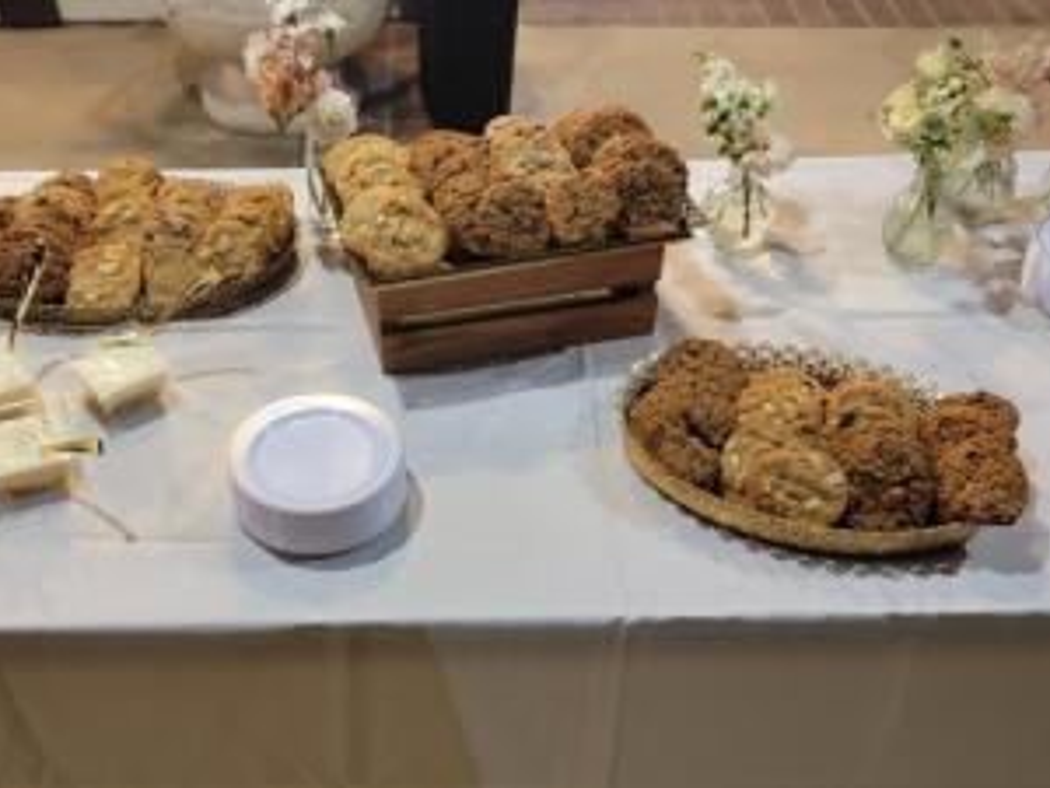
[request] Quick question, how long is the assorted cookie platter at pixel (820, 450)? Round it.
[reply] Approximately 34cm
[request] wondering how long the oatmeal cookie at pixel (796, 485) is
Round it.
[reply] Approximately 10cm
